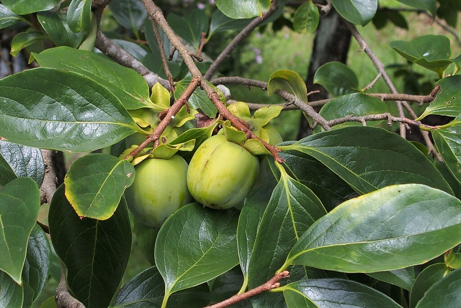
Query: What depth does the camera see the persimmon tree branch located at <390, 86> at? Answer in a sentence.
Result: Its depth is about 64 cm.
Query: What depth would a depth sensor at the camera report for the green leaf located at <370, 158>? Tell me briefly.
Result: Estimated at 46 cm.
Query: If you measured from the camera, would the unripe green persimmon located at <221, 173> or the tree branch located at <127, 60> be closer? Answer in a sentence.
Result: It looks like the unripe green persimmon is nearer.
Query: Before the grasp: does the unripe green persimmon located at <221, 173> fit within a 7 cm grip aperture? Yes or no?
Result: Yes.
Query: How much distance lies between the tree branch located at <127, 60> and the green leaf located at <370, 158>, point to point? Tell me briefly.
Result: Around 30 cm.
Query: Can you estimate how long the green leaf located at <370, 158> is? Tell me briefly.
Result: Probably 13 cm.
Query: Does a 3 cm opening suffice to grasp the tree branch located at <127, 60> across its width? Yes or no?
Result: Yes.
